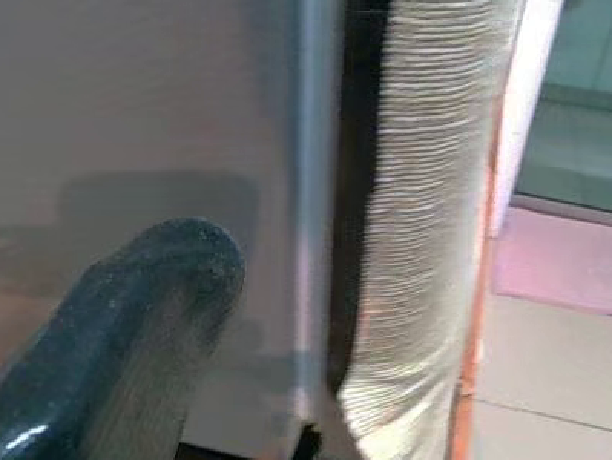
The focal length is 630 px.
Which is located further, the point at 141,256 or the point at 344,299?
the point at 344,299

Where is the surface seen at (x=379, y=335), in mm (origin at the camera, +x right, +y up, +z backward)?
(22, -32, -189)

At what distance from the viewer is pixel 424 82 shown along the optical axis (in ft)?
0.444

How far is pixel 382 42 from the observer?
130 mm

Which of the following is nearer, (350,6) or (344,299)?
(350,6)

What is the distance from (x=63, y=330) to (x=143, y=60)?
0.096 metres

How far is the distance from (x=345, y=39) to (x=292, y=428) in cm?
15.0

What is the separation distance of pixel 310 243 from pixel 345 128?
3.9 cm

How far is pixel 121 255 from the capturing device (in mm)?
84

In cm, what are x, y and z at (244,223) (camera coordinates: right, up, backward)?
(-1.6, 0.2, -17.3)

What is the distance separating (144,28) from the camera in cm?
14.4

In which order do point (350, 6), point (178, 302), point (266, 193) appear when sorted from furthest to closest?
point (266, 193) → point (350, 6) → point (178, 302)

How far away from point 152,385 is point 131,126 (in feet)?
0.337

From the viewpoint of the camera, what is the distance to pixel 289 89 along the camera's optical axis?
0.144 metres

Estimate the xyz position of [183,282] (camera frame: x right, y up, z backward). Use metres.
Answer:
(-0.015, -0.007, -0.082)

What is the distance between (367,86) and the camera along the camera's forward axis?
0.137 meters

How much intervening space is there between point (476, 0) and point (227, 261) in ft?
0.252

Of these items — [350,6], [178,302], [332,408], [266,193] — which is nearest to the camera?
[178,302]

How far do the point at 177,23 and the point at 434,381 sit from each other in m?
0.143

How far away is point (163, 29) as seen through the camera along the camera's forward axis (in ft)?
0.467

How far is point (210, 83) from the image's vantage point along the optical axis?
14.8 cm

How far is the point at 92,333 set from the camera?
0.067m
